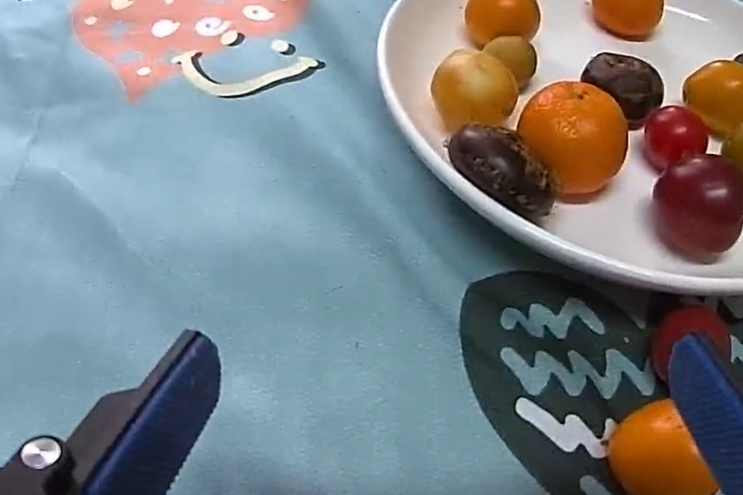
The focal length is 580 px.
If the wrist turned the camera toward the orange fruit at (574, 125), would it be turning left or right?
right
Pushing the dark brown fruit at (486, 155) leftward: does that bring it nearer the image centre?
yes
